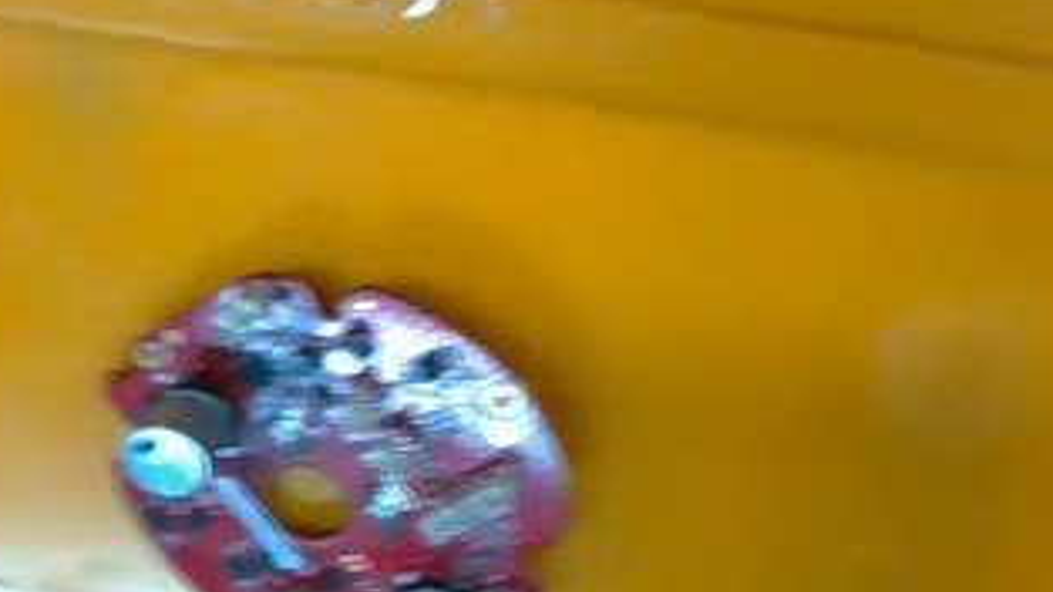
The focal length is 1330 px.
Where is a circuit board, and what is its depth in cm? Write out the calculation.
Position in the image: (264, 445)
Edge pixels: (125, 436), (564, 472)
Apparent span = sqrt((564 - 125)^2 + (472 - 436)^2) = 440 px
Real span ≈ 8.2 cm
Distance = focal length * real span / apparent span = 1330 * 8.2 / 440 = 24.8 cm
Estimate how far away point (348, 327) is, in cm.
24.7
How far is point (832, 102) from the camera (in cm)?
17.9
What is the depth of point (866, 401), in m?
0.267
